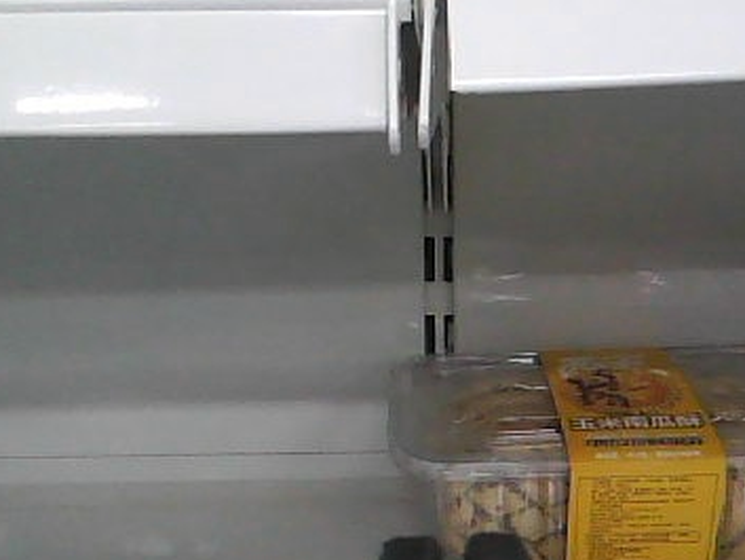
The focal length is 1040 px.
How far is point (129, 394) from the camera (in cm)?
65.5
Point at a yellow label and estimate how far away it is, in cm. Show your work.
Position in the image: (627, 472)
Endpoints: (571, 478), (727, 465)
Apparent span = sqrt((727 - 571)**2 + (478 - 465)**2) = 157 px
Real span ~ 7.2 cm
Distance = focal length * real span / apparent span = 1040 * 7.2 / 157 = 47.7 cm
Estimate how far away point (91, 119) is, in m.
0.249
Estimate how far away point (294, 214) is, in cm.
61.2
